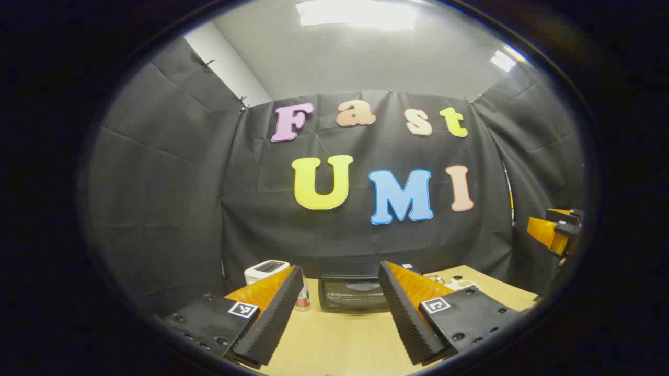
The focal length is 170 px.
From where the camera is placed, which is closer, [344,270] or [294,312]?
[294,312]

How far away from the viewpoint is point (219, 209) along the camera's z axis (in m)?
0.847

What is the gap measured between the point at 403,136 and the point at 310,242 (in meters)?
0.904

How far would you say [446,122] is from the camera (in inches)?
36.17

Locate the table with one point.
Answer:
(339, 339)

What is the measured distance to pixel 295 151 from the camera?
0.987 meters

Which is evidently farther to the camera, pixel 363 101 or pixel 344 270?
pixel 363 101

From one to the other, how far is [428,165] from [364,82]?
73.01 inches

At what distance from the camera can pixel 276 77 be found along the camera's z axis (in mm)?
1785

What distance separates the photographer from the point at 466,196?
79.9cm

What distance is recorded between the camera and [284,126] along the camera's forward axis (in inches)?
42.30

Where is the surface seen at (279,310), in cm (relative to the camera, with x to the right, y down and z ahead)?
(-3.3, 8.2, 7.2)

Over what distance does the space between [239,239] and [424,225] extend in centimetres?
108.9

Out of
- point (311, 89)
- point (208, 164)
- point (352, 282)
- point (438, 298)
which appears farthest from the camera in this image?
point (311, 89)

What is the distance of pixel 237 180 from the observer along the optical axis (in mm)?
948

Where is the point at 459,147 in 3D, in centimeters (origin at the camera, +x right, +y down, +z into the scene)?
(85.1, -34.7, 86.9)

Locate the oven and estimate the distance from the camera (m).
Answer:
(353,293), 0.471 m

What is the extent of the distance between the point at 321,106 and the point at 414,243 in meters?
1.197

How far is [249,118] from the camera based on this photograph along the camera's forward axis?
1.123 metres
